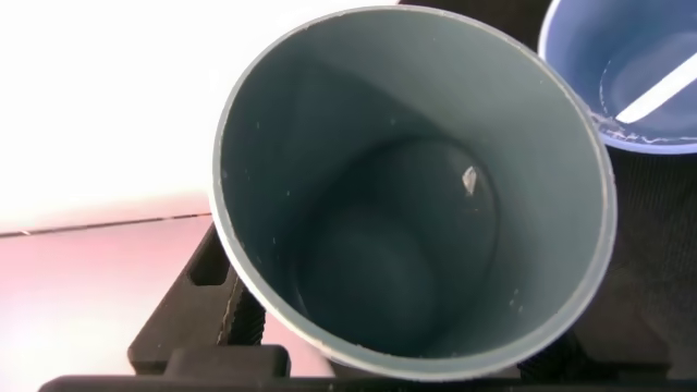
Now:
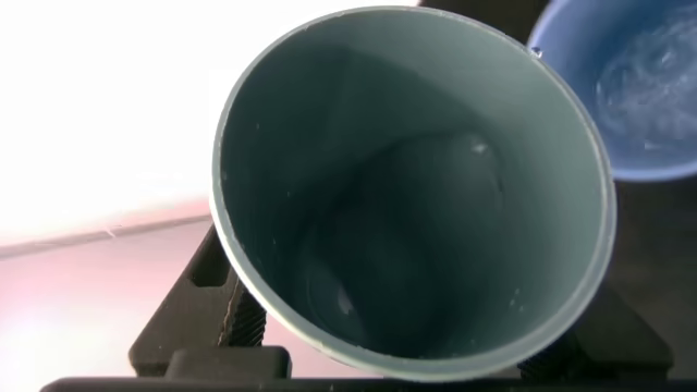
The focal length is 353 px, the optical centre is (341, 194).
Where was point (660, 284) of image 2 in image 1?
[648, 287]
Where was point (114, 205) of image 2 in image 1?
[34, 200]
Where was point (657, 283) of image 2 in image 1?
[645, 286]
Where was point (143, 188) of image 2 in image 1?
[73, 182]
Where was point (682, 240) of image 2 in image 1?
[671, 240]
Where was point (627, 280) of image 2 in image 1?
[615, 284]
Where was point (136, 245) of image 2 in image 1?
[58, 249]
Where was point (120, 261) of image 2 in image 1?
[34, 268]
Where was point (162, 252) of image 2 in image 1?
[91, 257]
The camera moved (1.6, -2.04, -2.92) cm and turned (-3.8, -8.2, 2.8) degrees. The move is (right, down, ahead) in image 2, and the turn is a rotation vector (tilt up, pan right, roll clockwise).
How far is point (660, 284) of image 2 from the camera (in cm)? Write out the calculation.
In image 1: (648, 287)
Lens distortion: small
Without the rotation = (648, 287) rotated by (3.8, 8.2, -2.8) degrees = (749, 256)
Disparity in x = 749 − 660 = 89 px
Pixels from centre = 749 − 341 = 408 px
Depth = (focal length × move right − pixels from centre × move ahead) ÷ disparity = (353 × 1.6 − 408 × (-2.92)) ÷ 89 = (564.8 − (-1191.36)) ÷ 89 = 1756.16 ÷ 89 = 19.7 cm
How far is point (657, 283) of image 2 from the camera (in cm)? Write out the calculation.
In image 1: (645, 286)
Lens distortion: small
Without the rotation = (645, 286) rotated by (3.8, 8.2, -2.8) degrees = (745, 255)
Disparity in x = 745 − 657 = 88 px
Pixels from centre = 745 − 341 = 404 px
Depth = (focal length × move right − pixels from centre × move ahead) ÷ disparity = (353 × 1.6 − 404 × (-2.92)) ÷ 88 = (564.8 − (-1179.68)) ÷ 88 = 1744.48 ÷ 88 = 19.8 cm
